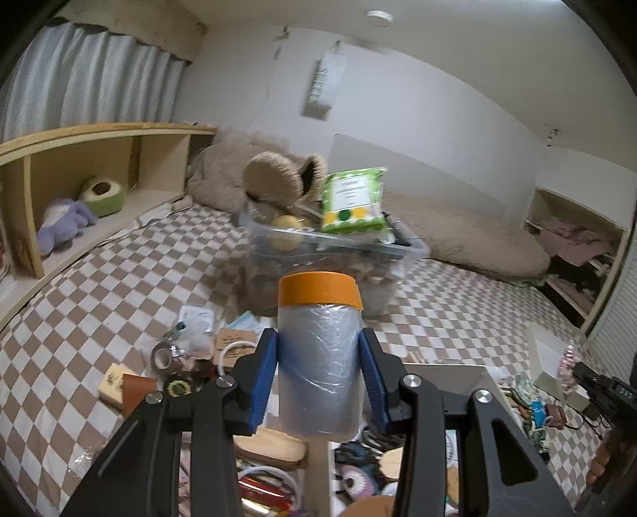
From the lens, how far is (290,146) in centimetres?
109.1

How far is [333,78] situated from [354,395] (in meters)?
1.184

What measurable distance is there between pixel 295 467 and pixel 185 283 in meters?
0.415

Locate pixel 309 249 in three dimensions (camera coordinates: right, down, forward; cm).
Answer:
(-1.2, -4.1, 42.0)

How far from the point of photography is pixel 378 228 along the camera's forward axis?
1.288 ft

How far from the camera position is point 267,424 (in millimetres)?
280

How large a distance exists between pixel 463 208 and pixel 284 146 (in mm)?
1047

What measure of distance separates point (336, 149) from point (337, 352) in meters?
1.191

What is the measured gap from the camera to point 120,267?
424 millimetres

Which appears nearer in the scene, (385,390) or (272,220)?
(385,390)

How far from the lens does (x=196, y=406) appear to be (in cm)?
6.1

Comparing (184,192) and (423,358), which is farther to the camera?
(184,192)

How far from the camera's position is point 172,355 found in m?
0.276

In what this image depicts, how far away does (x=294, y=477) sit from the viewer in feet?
0.719

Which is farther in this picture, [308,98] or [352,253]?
[308,98]

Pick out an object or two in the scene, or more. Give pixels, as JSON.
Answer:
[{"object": "film roll", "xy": [318, 353]}]

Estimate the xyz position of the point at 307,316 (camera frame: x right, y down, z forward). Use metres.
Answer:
(-0.004, 0.019, 0.107)

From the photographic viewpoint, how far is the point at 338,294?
112 mm
